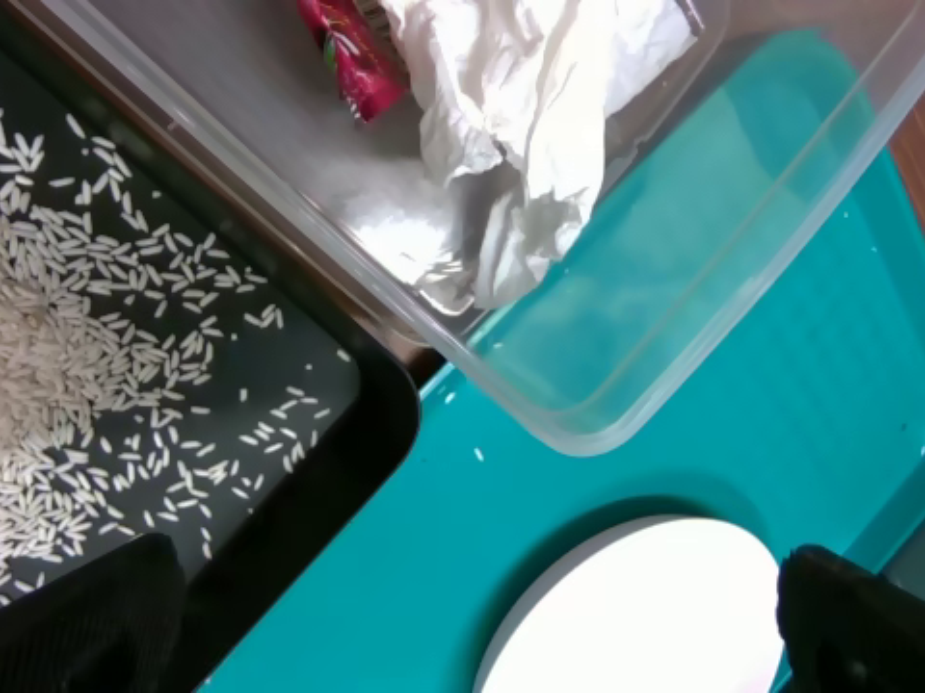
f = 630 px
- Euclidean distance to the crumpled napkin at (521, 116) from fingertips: 0.133 meters
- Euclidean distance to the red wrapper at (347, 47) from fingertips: 0.133 meters
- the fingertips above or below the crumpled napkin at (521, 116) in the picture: below
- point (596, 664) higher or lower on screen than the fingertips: lower
